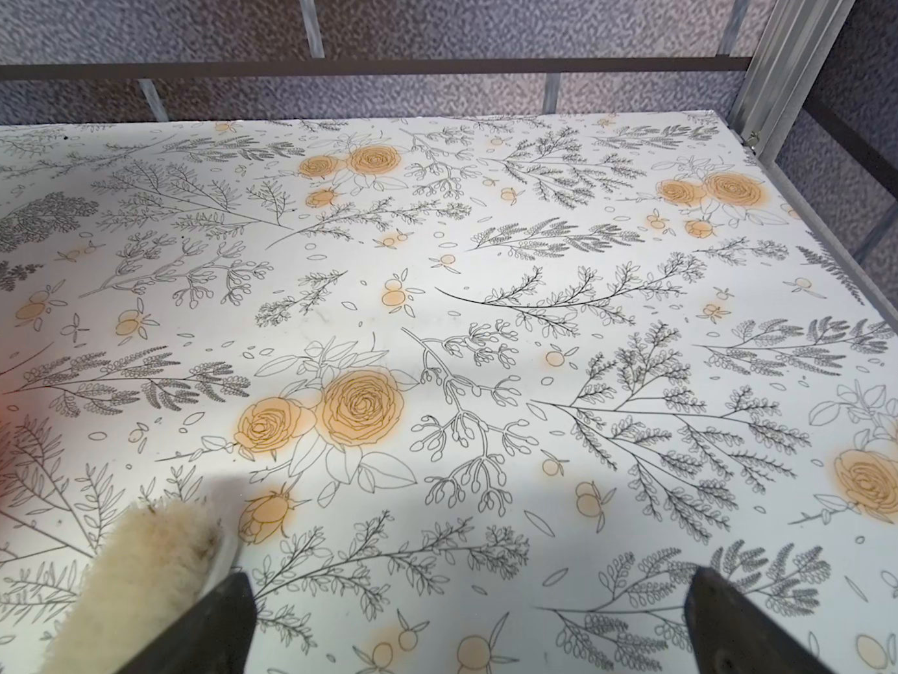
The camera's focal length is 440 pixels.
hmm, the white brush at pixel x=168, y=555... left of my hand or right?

Left

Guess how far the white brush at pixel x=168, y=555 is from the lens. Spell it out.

One hundred thirty-seven millimetres

